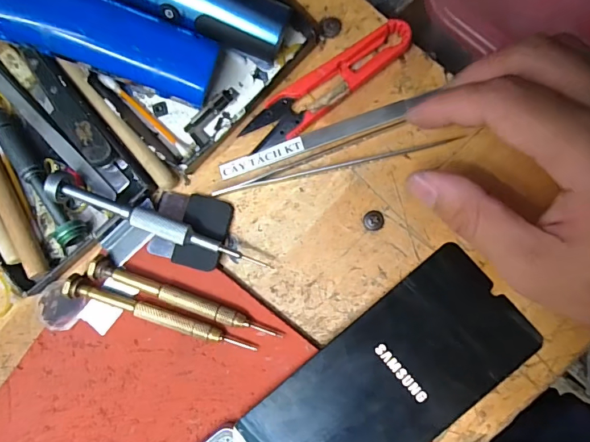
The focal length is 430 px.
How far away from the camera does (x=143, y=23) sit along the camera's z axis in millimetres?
202

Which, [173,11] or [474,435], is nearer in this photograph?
[173,11]

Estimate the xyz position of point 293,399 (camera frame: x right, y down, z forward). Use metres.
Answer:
(-0.001, 0.093, 0.222)

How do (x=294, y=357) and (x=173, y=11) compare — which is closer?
(x=173, y=11)

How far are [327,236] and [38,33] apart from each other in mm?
171

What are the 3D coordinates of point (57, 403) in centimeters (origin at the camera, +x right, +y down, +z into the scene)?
(-13.9, 10.7, 24.2)

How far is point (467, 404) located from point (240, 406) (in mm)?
117

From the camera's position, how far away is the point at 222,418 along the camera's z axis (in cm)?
23.1

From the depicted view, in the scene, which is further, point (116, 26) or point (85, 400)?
point (85, 400)

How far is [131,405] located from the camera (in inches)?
9.33

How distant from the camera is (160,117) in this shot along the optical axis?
0.241 meters

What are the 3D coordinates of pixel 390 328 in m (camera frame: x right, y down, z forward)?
(0.049, 0.055, 0.223)

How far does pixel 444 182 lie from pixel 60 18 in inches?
7.46

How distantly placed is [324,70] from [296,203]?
0.072 metres

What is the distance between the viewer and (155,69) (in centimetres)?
20.4

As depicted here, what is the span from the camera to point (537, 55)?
0.568 feet

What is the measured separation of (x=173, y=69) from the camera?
206 mm

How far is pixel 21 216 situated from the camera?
0.241 metres

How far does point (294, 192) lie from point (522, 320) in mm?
133

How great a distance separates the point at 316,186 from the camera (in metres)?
0.236

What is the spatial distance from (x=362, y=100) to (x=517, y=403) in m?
0.174
